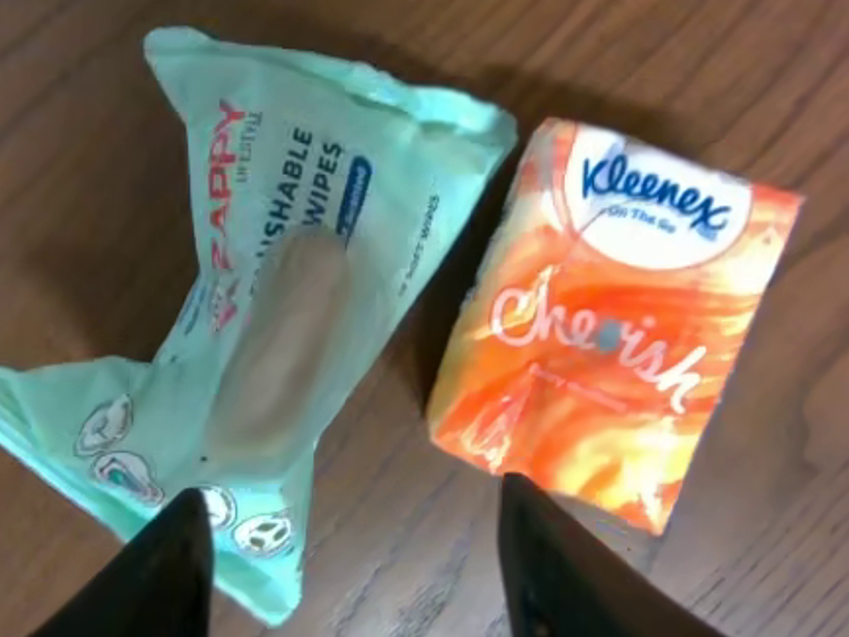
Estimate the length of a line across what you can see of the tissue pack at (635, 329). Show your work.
True size ≈ 5.6 cm
Edge pixels: (481, 267), (732, 369)
Size in the image = √((732 - 481)² + (369 - 267)²) = 271 px
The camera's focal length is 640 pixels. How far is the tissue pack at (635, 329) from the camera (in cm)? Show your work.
Distance = focal length × true size / size in the image = 640 × 5.6 / 271 = 13.2 cm
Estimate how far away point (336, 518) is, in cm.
16.3
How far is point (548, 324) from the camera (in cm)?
13.6
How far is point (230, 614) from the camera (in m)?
0.165
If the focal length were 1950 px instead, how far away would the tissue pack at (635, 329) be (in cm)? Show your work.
Distance = focal length × true size / size in the image = 1950 × 5.6 / 271 = 40.3 cm
